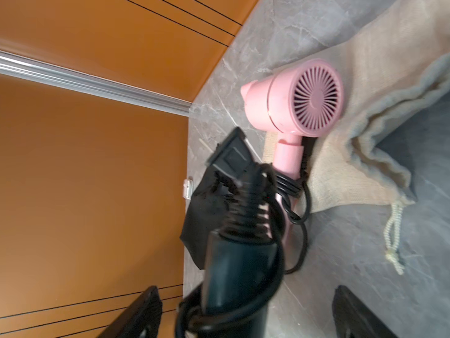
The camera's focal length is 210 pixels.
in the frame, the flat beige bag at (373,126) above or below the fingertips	above
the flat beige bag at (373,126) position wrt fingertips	right: 8.5 centimeters, then up: 5.5 centimeters, then forward: 7.8 centimeters
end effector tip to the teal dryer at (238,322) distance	1.2 centimeters
